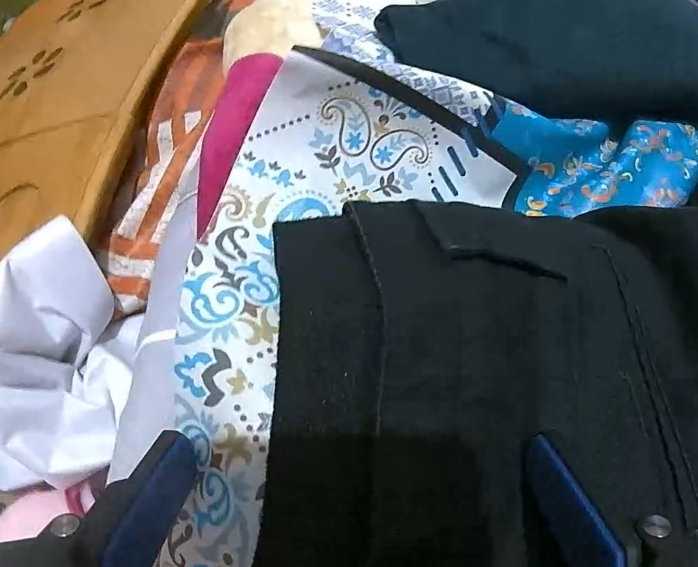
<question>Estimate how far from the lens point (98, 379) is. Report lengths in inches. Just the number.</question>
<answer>7.5</answer>
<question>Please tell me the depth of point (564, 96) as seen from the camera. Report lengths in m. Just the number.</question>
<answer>0.190</answer>
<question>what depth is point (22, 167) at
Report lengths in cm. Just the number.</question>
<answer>23.2</answer>
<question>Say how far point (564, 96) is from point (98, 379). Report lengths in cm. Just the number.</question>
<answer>28.2</answer>
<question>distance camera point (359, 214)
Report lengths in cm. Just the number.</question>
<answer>13.4</answer>
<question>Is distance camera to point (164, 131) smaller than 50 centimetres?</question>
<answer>yes</answer>
